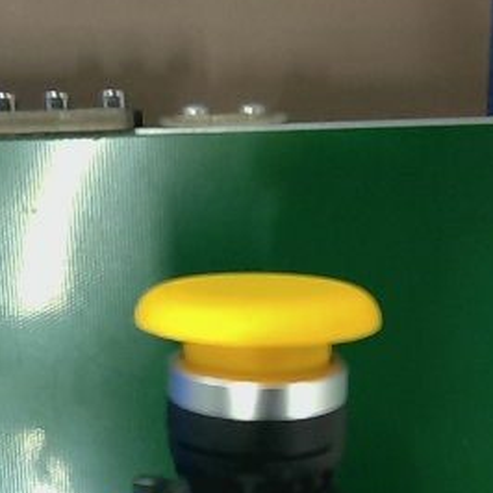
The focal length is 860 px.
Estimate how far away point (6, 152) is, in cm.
21.9
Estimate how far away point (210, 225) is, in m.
0.22
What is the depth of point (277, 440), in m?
0.13
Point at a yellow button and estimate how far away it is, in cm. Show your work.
Location: (264, 327)
Endpoints: (139, 327), (379, 327)
Span in the image = 379 - 139 = 240 px
Physical span ≈ 4.0 cm
Depth = focal length · physical span / span in the image = 860 · 4.0 / 240 = 14.3 cm
